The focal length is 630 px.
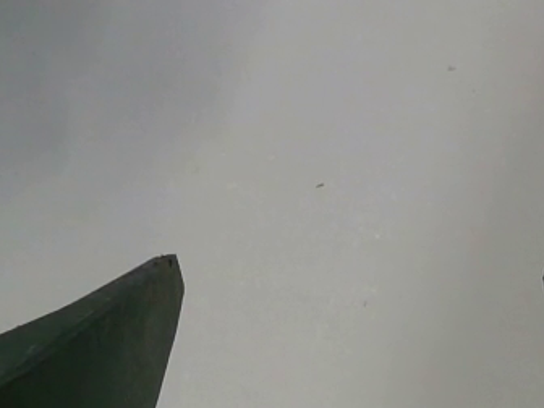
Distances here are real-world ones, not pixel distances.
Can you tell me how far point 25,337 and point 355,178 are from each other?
0.15 m

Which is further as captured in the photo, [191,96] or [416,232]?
[416,232]

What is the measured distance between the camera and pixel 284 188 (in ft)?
0.72

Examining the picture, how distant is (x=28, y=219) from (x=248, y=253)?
0.07 meters

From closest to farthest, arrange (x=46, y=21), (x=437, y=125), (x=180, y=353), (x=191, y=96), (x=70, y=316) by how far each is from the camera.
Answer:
(x=70, y=316)
(x=46, y=21)
(x=191, y=96)
(x=180, y=353)
(x=437, y=125)

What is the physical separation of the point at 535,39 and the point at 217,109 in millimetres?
146

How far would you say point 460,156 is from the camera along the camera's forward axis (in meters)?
0.25

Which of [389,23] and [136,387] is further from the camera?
[389,23]

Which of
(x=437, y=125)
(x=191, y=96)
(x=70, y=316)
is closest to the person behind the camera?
(x=70, y=316)

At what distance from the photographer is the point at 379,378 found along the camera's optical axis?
0.875 feet

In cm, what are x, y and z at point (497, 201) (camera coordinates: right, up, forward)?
(10.0, 0.1, 27.0)

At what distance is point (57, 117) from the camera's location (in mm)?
183

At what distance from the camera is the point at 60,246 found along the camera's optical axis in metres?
0.19

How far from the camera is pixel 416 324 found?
26.8cm

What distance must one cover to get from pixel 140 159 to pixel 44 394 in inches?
4.34

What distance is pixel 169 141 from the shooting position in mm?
198

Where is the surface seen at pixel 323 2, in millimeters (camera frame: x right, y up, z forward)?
(17, 67, 207)

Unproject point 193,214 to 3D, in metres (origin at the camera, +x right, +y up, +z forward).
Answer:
(-0.024, -0.003, 0.209)

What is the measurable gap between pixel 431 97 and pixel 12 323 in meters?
0.16

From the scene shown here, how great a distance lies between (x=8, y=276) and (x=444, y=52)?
16.6 centimetres

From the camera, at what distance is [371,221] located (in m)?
0.24

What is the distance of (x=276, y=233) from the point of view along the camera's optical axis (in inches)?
8.83

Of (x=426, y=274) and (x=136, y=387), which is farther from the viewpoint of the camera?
(x=426, y=274)
